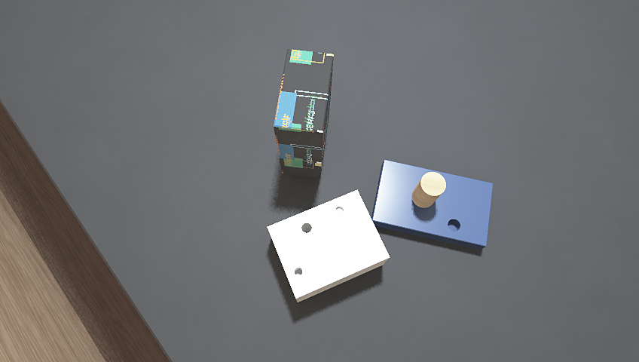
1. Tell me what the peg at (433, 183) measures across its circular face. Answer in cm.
2
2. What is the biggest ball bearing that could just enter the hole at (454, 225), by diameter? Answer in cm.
1
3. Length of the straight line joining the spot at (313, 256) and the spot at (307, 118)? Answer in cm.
10
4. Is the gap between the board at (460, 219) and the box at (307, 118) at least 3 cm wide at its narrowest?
yes
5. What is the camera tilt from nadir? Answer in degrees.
19
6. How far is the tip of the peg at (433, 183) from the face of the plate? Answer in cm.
3
